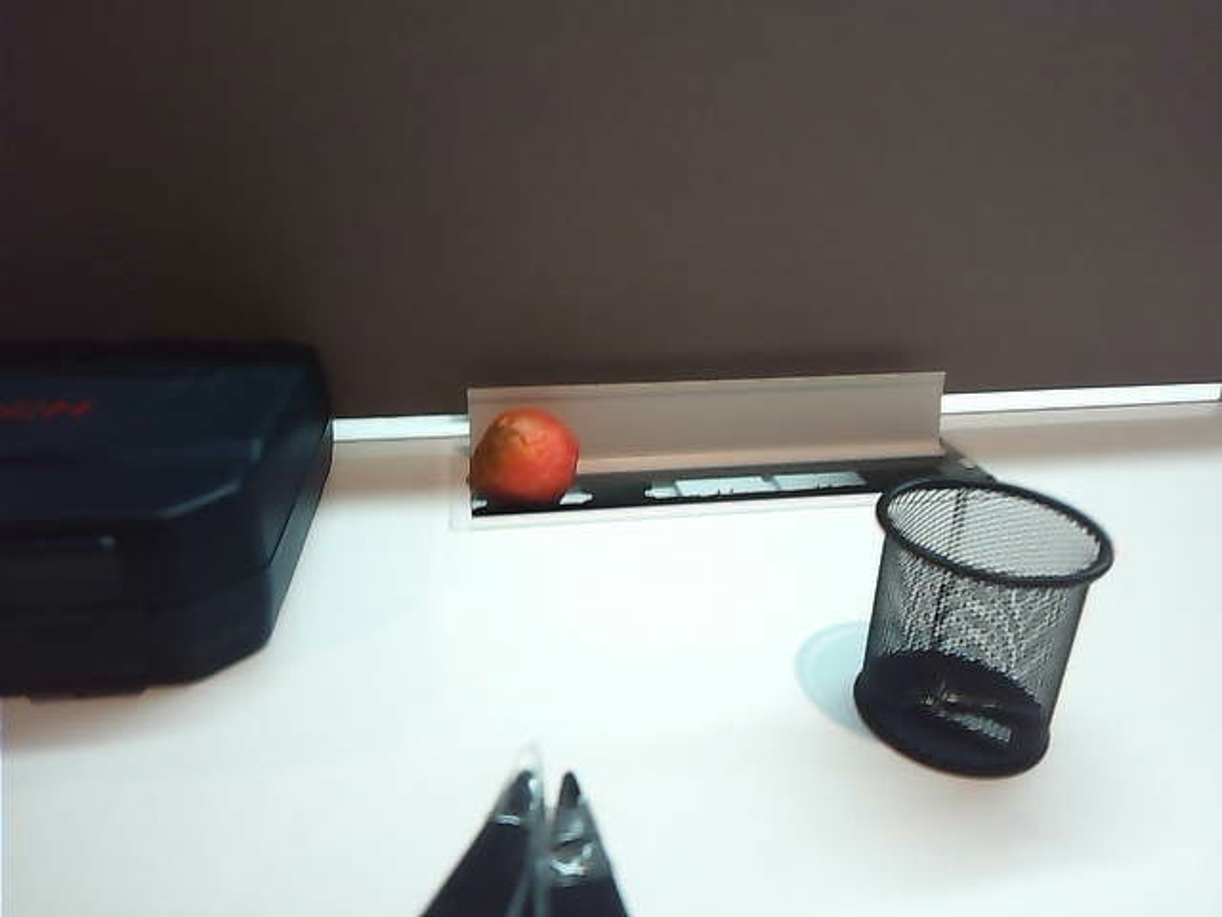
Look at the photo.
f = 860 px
Could you tell me how long the black basket is in the real world?
[a] 0.235 metres [b] 0.126 metres [c] 0.439 metres
b
